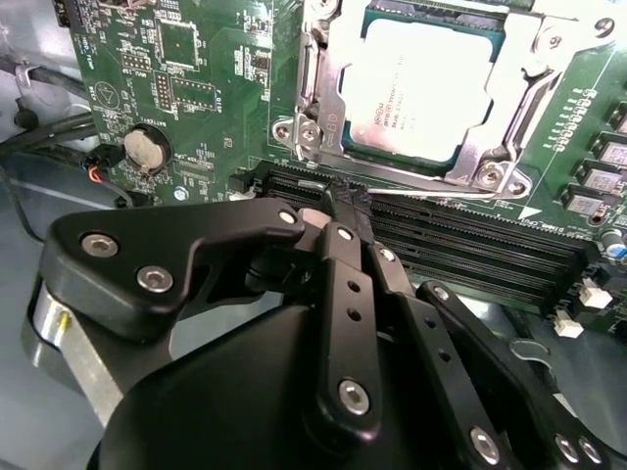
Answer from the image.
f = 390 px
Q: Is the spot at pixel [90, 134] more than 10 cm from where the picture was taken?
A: Yes
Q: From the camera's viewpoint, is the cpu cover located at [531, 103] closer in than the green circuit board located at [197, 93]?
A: Yes
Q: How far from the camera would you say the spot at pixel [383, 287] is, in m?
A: 0.108
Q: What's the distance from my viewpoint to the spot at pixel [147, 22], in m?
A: 0.148
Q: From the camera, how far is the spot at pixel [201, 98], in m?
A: 0.162
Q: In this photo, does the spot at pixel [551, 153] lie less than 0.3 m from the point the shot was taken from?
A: Yes
